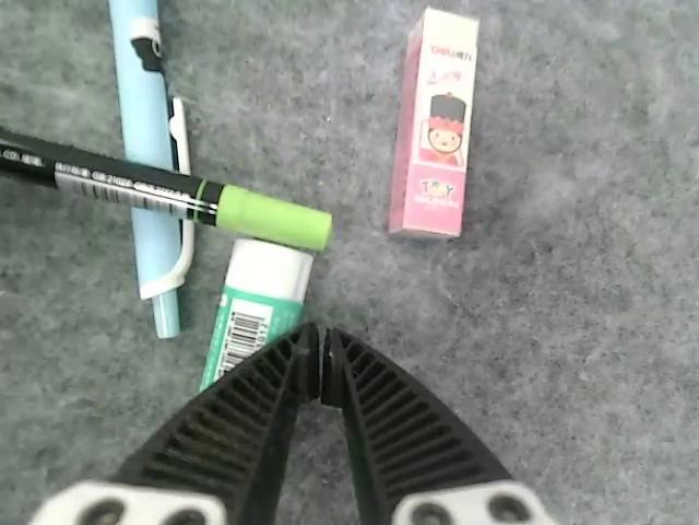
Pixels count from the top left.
If I drew a straight line from point x=211, y=141 to point x=380, y=220, how long would it be?
A. 3 cm B. 5 cm
B

What depth would a depth sensor at the camera report for point x=142, y=286?
A. 22 cm B. 12 cm
B

Quick one: depth of point x=618, y=235?
A. 30 cm B. 16 cm
B

Estimate the distance between the camera and point x=211, y=141.
A. 13 cm B. 8 cm
A

Please estimate how far point x=451, y=331 lies from point x=618, y=235.
A. 6 cm B. 3 cm C. 4 cm
A

Need depth of point x=362, y=201 from the camera.
A. 7 cm B. 14 cm
B

What's the spatial distance between point x=142, y=286 and point x=362, y=201?
A. 6 cm B. 4 cm C. 11 cm D. 19 cm
A

